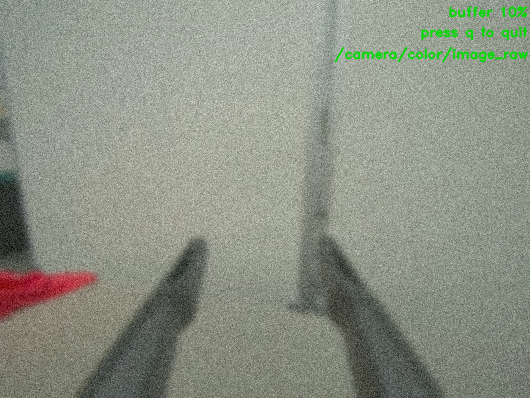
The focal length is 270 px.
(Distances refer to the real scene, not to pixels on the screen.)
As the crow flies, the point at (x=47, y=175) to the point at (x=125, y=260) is 15 inches.
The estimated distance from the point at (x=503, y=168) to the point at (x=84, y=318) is 33 inches.
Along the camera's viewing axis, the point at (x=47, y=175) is 33 inches out.
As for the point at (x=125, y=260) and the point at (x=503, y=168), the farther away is the point at (x=125, y=260).
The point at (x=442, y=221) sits 24 inches from the camera.
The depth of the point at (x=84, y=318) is 16 inches.
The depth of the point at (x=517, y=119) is 22 inches.
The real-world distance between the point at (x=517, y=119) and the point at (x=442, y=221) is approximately 10 inches.
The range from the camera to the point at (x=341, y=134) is 25 inches.
